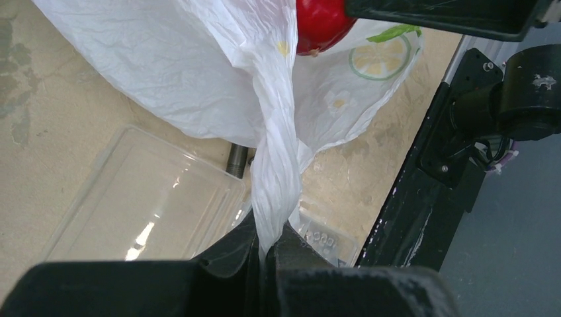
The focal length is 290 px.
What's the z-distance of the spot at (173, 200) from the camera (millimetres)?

291 millimetres.

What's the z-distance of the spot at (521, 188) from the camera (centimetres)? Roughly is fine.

43 centimetres.

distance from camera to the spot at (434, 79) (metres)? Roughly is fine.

0.40 metres.

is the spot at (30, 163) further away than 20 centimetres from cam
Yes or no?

Yes.

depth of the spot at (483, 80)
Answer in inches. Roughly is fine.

16 inches.

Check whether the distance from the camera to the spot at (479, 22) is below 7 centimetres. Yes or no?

No.

